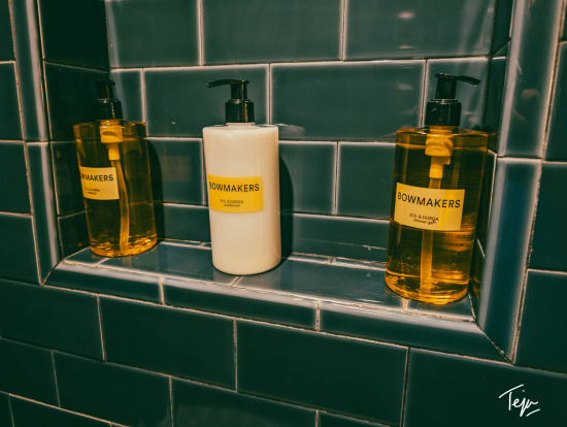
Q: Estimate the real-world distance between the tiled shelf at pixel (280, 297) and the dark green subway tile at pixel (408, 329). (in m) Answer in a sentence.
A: The distance separating the tiled shelf at pixel (280, 297) and the dark green subway tile at pixel (408, 329) is roughly 0.115 meters.
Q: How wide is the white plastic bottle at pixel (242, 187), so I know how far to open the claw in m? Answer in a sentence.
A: The estimated width of the white plastic bottle at pixel (242, 187) is 0.065 meters.
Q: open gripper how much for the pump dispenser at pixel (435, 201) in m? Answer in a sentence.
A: For the pump dispenser at pixel (435, 201), the width is 0.072 meters.
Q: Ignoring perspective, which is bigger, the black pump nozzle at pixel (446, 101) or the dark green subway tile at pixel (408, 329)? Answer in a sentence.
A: Of the black pump nozzle at pixel (446, 101) and the dark green subway tile at pixel (408, 329), the one you would call bigger is the dark green subway tile.
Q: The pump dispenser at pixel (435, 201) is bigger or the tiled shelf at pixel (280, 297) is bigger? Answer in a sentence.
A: When the pump dispenser at pixel (435, 201) is compared to the tiled shelf at pixel (280, 297), the one with the greater longest dimension is the tiled shelf.
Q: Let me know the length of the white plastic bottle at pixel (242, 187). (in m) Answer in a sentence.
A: From one end to the other, the white plastic bottle at pixel (242, 187) is roughly 0.178 meters.
